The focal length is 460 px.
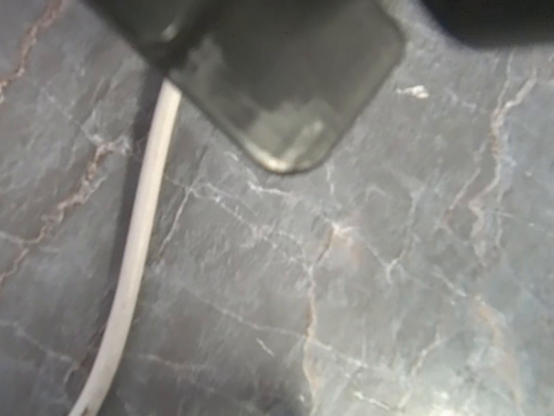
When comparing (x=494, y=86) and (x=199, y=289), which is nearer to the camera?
(x=199, y=289)

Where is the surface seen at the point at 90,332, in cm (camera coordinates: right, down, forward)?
(-4.0, 2.5, 9.4)

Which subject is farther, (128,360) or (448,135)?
(448,135)

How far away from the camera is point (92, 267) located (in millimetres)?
95

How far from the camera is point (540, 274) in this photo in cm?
12.5

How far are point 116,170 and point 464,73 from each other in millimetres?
88

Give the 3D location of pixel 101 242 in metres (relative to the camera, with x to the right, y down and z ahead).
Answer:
(-0.039, 0.007, 0.096)

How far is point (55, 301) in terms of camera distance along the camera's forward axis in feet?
0.30

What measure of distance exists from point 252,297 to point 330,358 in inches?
0.87

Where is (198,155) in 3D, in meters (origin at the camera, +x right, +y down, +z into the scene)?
(-0.018, -0.011, 0.104)

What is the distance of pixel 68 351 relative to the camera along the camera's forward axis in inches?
3.63

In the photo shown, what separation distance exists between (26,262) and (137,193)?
0.090ft

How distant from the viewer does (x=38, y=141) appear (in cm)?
9.5

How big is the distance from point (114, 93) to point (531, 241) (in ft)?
0.35

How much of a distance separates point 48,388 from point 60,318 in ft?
0.04

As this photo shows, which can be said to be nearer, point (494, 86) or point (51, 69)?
point (51, 69)

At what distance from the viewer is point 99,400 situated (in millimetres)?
93

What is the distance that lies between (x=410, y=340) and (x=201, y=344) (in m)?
0.05

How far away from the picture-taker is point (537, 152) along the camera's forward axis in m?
0.13

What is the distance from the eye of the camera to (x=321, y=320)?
10.9 centimetres

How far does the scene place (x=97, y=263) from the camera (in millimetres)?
96
